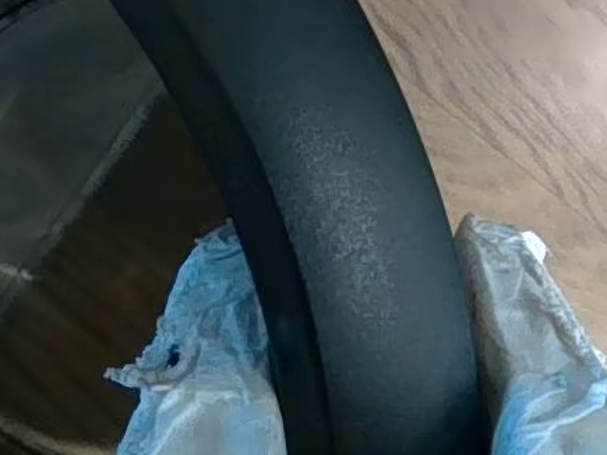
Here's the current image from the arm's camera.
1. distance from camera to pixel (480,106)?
47.8 centimeters
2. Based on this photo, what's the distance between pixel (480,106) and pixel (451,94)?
1.7 centimeters
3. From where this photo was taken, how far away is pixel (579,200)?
48.0 centimeters
